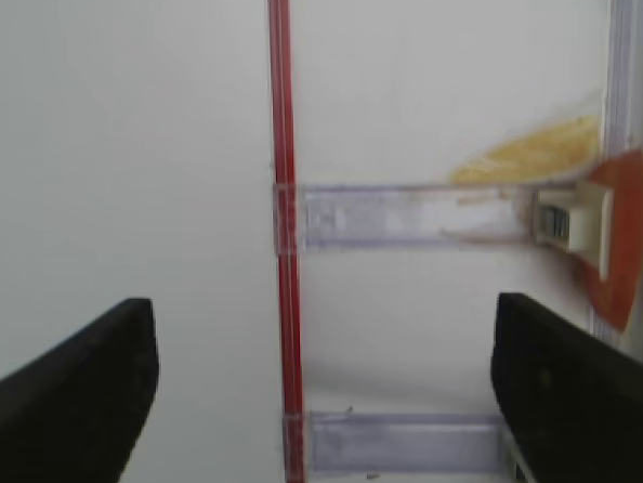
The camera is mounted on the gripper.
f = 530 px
farther object (the spot at pixel x=571, y=391 | the spot at pixel x=260, y=371)	the spot at pixel x=260, y=371
lens-to-spot at pixel x=319, y=310 distance	29.9 centimeters
the spot at pixel x=495, y=256–the spot at pixel x=630, y=323 distance	7.8 centimeters
Euclidean distance the spot at pixel x=93, y=107 to the spot at pixel x=319, y=310	16.5 centimeters
the spot at pixel x=495, y=256 distance to camera	28.4 centimeters
